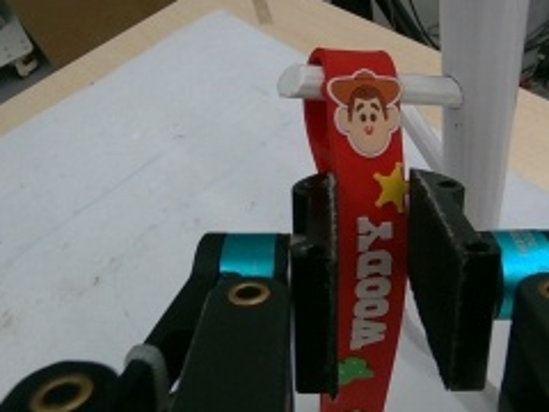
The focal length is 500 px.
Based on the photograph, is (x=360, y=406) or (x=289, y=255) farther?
(x=360, y=406)

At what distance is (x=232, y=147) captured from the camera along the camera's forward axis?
33.7 centimetres

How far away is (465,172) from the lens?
0.471ft

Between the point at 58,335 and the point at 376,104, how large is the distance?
0.25m

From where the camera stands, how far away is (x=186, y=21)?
1.605 ft

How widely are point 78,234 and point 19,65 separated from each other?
1.62 metres

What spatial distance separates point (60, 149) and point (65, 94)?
9.0 centimetres

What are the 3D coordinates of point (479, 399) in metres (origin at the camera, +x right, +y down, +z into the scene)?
(0.085, 0.080, 0.200)

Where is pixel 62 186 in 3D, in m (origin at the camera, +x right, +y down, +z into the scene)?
(-0.145, -0.014, 0.359)

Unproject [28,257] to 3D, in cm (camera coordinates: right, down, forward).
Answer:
(-15.2, 3.2, 32.5)

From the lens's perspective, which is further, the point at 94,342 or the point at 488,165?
the point at 94,342

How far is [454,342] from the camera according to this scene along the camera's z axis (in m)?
0.08

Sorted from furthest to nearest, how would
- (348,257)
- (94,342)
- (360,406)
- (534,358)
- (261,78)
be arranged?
(261,78) → (94,342) → (360,406) → (348,257) → (534,358)

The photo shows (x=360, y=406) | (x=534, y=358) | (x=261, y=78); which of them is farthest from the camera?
(x=261, y=78)

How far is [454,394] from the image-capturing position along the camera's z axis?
20.4cm

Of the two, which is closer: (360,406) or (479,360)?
(479,360)

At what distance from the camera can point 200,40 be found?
433 mm

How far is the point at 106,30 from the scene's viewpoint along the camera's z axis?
1674 mm

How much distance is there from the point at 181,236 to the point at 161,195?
0.04 meters

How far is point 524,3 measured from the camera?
0.10m

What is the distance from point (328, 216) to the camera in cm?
8.3

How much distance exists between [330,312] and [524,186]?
223 mm
